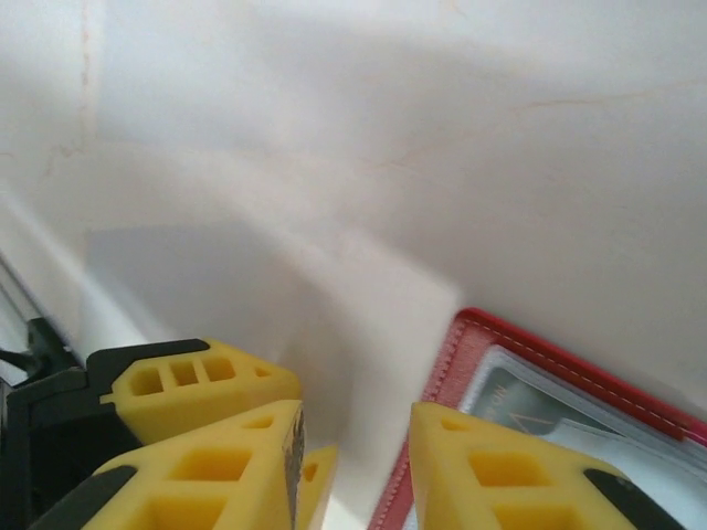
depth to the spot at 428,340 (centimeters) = 13.9
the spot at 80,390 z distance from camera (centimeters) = 13.0
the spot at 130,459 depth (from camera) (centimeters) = 6.6
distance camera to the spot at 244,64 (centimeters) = 17.3
